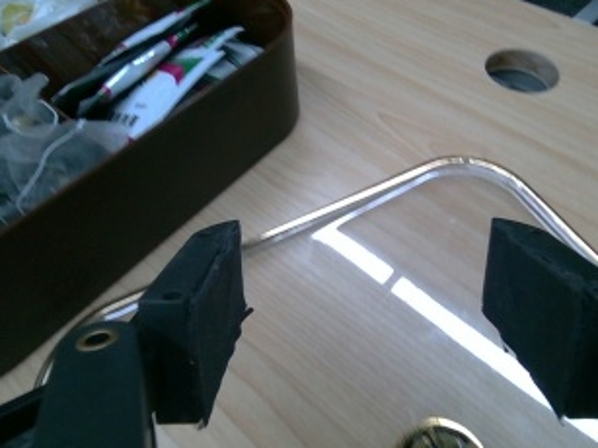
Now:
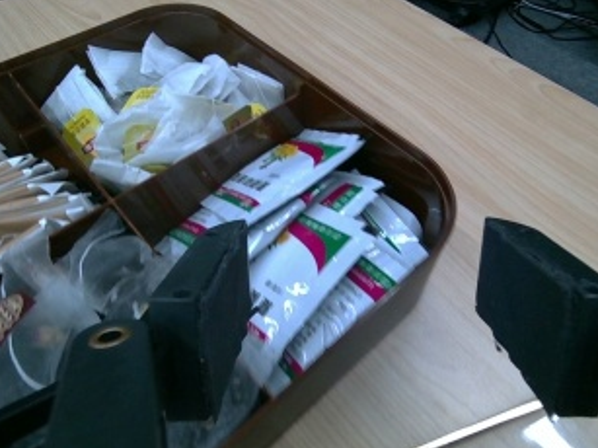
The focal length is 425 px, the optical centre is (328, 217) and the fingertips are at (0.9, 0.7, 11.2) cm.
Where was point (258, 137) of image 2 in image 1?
[137, 18]
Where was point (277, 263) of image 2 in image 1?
[146, 92]
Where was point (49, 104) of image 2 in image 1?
out of view
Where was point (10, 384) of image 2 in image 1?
out of view
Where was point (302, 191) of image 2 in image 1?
[163, 31]
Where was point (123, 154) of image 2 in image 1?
[3, 33]
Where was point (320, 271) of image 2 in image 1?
[177, 84]
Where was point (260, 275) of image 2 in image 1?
[131, 104]
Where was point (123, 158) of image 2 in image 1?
[3, 35]
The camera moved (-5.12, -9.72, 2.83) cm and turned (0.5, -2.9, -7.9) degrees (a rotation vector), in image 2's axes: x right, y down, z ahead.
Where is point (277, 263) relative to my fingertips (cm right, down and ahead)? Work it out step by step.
Same point in image 1: (146, 92)
Lens distortion: small
With the camera's turn undone = (146, 92) rotated by (-0.5, 2.9, 7.9) degrees = (189, 77)
Shift in y = 77 - 263 = -186 px
Pixels from centre = 77 - 217 = -140 px
Depth = (focal length * move down - pixels from centre * move ahead) / shift = (425 * (-9.72) - (-140) * 2.83) / (-186) = (-4131 - (-396.2)) / (-186) = -3734.8 / (-186) = 20.1 cm
Right of the camera = (x - centre x) * depth / focal length = (277 - 328) * 20.1 / 425 = -2.4 cm
Down from the camera = (y - centre y) * depth / focal length = (263 - 217) * 20.1 / 425 = 2.2 cm
Offset = (right, down, depth) - fingertips = (-2.4, 2.2, 20.1) - (0.9, 0.7, 11.2) = (-3.3, 1.5, 8.9) cm
Between the fingers? no
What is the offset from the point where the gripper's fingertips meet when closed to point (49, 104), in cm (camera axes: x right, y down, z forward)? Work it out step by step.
Same point in image 1: out of view, so can't triangulate
Depth ≈ 26.6 cm
Right of the camera ≈ -17.6 cm
Down from the camera ≈ -7.2 cm
Offset = (right, down, depth) - fingertips = (-17.6, -7.2, 26.6) - (0.9, 0.7, 11.2) = (-18.5, -7.9, 15.4) cm
Between the fingers? no
